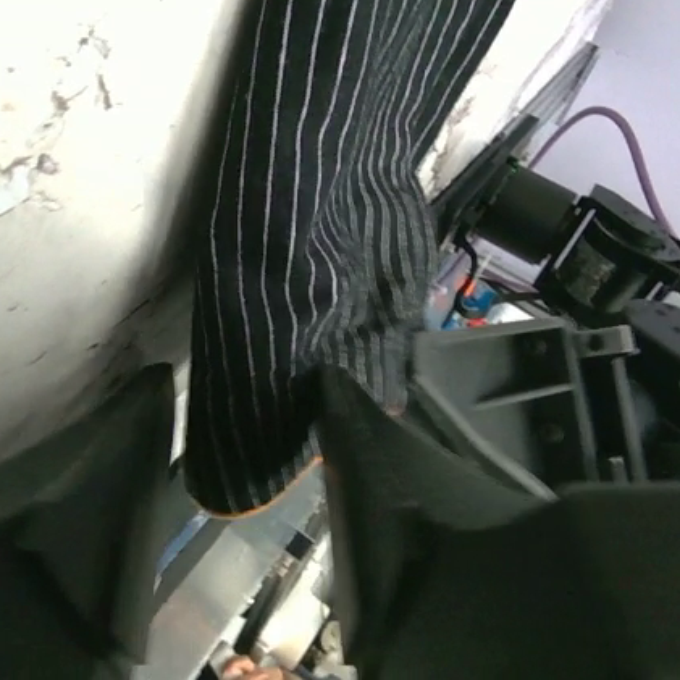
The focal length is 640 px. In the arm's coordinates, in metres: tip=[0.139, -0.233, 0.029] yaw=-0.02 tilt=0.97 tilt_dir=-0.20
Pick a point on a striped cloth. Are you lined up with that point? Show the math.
Striped cloth: pixel (383, 5)
Going straight down, the gripper lands at: (179, 337)
Gap right in the picture ≈ 0.057 m
Gap up in the picture ≈ 0.063 m
Picture right, in the arm's axes = (cos(yaw), sin(yaw)) = (cos(-0.02), sin(-0.02)) = (1.000, -0.020)
Picture up, in the arm's axes = (-sin(yaw), cos(yaw)) = (0.020, 1.000)
Move = gap right · picture right + gap up · picture up = 0.057 · (1.000, -0.020) + 0.063 · (0.020, 1.000) = (0.058, 0.062) m
Target = tip + move = (0.139, -0.233) + (0.058, 0.062) = (0.197, -0.171) m
Length of the move = √(0.058² + 0.062²) = 0.085 m
Lined up (within 0.02 m)? 0.085 ≥ 0.02, so no
